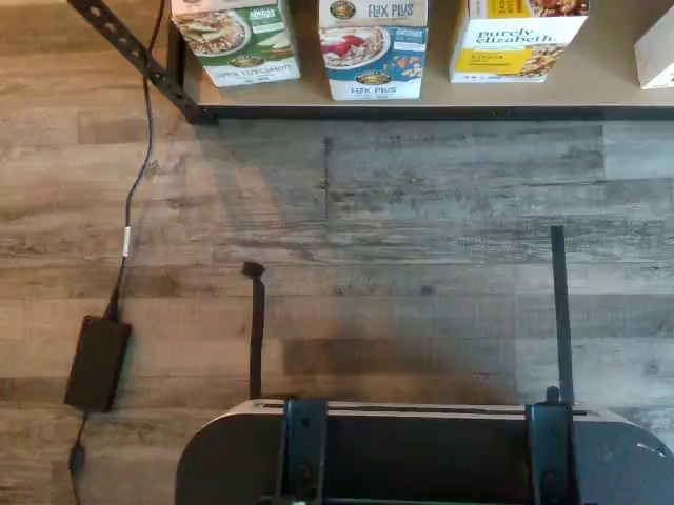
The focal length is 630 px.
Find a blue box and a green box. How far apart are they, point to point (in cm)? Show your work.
Blue box: at (375, 47), depth ≈ 76.7 cm
Green box: at (239, 41), depth ≈ 79.3 cm
Difference across the image ≈ 16.9 cm
Depth difference = 79.3 − 76.7 = 2.6 cm
Straight-line distance = √(difference across the image² + depth difference²) = √(16.9² + 2.6²) = 17.1 cm
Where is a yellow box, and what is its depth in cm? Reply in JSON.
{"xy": [516, 37], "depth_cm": 75.8}
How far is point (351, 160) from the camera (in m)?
0.994
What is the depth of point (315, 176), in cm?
99.6
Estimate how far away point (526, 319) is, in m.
0.955
